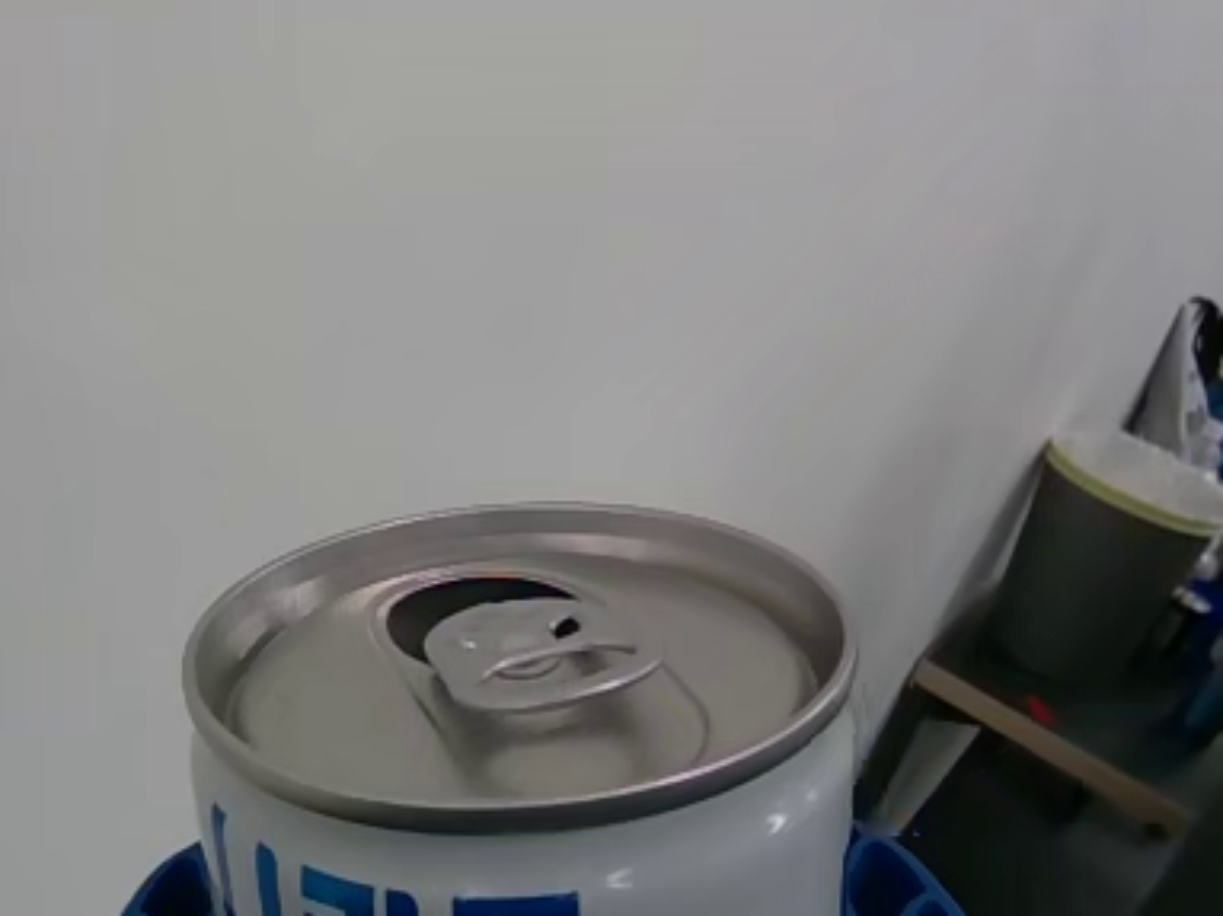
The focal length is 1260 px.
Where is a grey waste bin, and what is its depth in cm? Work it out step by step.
Position in the image: (1100, 544)
Endpoints: (1042, 675), (1155, 449)
Span in pixels = √((1155 - 1042)² + (675 - 449)²) = 253 px
Real span ≈ 28.5 cm
Distance from the camera = focal length · real span / span in pixels = 1260 · 28.5 / 253 = 141.9 cm
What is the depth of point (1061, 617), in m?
1.41
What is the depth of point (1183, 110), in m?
1.11
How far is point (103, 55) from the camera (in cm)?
23.7
